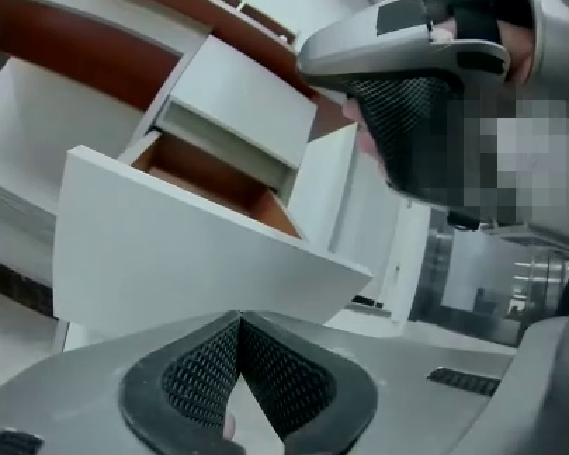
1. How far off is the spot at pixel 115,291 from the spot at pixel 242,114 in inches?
about 9.5 in
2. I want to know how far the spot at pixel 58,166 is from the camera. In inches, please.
about 14.2 in
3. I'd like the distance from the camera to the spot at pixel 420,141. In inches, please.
about 4.2 in
